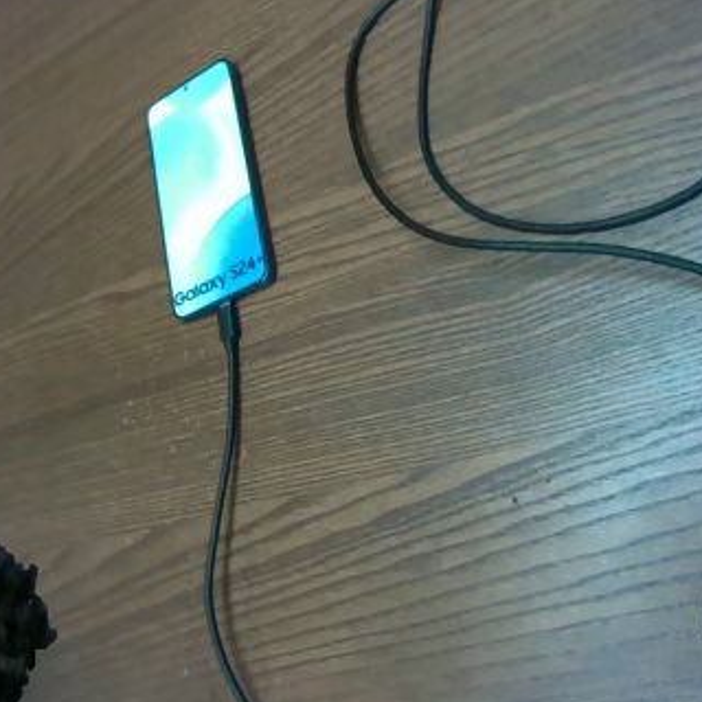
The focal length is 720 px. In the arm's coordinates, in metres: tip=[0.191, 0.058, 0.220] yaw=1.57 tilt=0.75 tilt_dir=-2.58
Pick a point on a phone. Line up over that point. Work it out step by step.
Phone: at (216, 244)
Going straight down, the gripper lands at: (639, 506)
Offset right in the image ≈ -0.233 m
Offset up in the image ≈ 0.147 m
Image right, in the arm's axes = (cos(yaw), sin(yaw)) = (cos(1.57), sin(1.57)) = (0.001, 1.000)
Image up, in the arm's axes = (-sin(yaw), cos(yaw)) = (-1.000, 0.001)
Move = offset right * image right + offset up * image up = -0.233 * (0.001, 1.000) + 0.147 * (-1.000, 0.001) = (-0.147, -0.233) m
Target = tip + move = (0.191, 0.058) + (-0.147, -0.233) = (0.044, -0.175) m
Length of the move = sqrt((-0.147)^2 + (-0.233)^2) = 0.275 m
Lined up before the move (within 0.02 m)? 0.275 >= 0.02, so no
